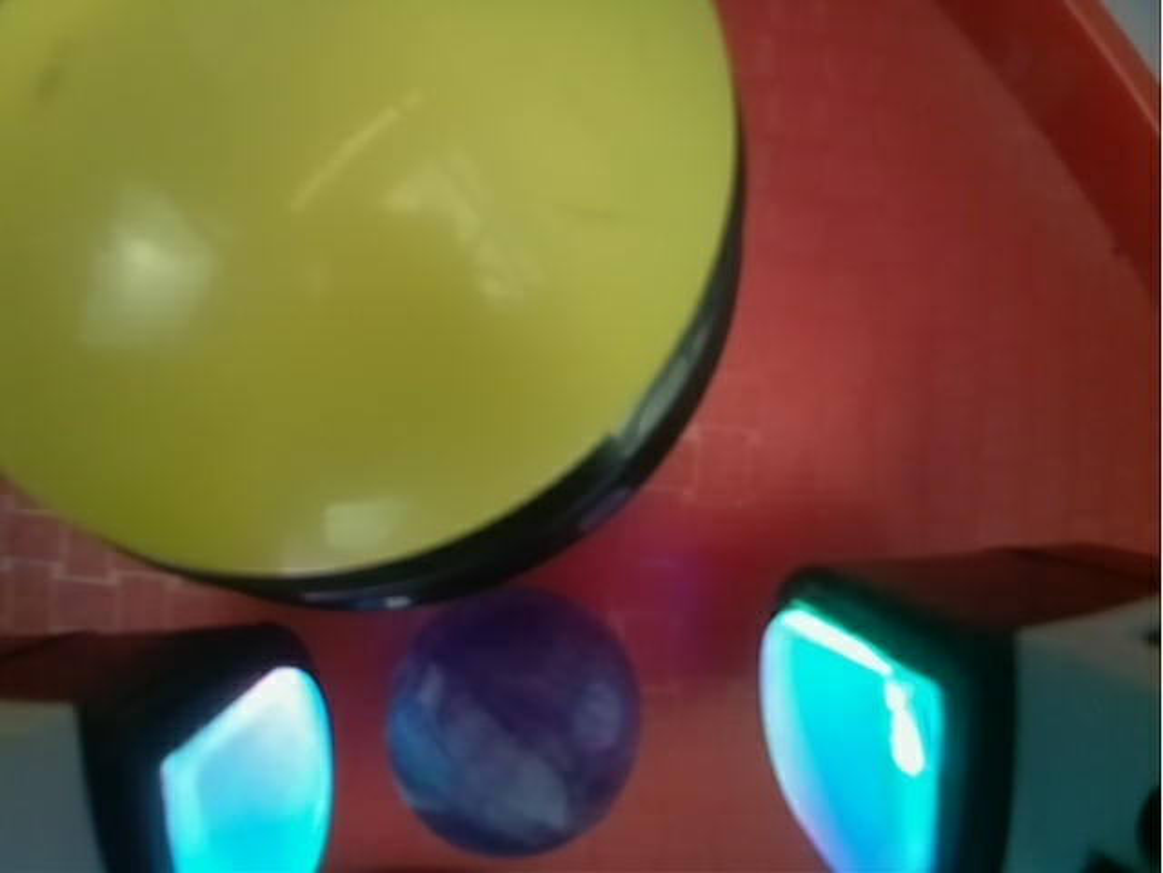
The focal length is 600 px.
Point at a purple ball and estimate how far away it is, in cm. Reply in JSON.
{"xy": [513, 722], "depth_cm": 5.2}
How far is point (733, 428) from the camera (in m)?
0.078
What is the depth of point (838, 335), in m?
0.079
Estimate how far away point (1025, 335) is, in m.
0.081
